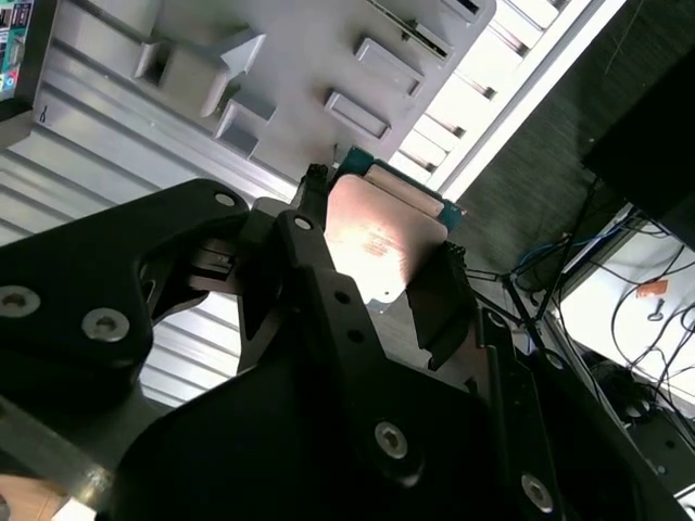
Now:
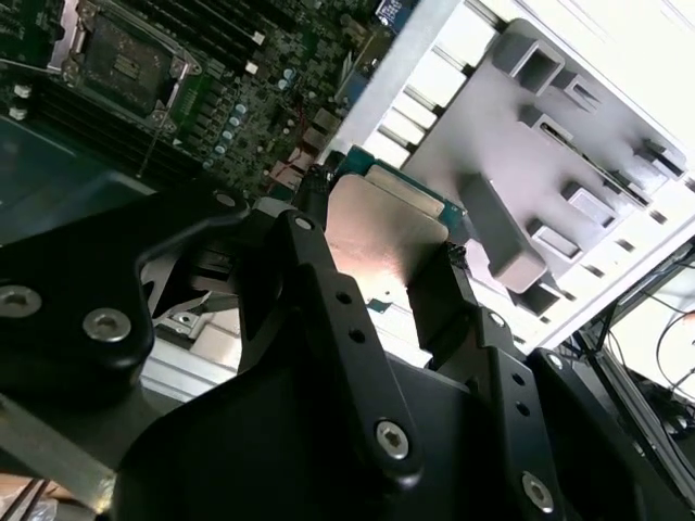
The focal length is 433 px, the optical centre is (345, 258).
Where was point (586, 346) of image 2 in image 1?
[527, 315]
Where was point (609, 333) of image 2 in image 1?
[561, 308]
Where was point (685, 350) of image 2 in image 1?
[642, 325]
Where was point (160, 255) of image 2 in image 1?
on the gripper
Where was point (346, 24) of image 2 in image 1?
out of view
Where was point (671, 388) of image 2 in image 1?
[629, 366]
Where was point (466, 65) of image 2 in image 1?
out of view
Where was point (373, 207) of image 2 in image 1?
moved
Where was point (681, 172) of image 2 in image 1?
[475, 7]
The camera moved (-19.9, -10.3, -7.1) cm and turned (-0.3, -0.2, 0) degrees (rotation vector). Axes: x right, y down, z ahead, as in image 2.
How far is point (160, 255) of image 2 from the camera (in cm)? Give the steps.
In image 1: it moves with the camera, so can't triangulate
Depth by eye ≈ 8.3 cm
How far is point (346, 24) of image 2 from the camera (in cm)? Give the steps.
In image 1: out of view, so can't triangulate
Depth by eye ≈ 32.2 cm
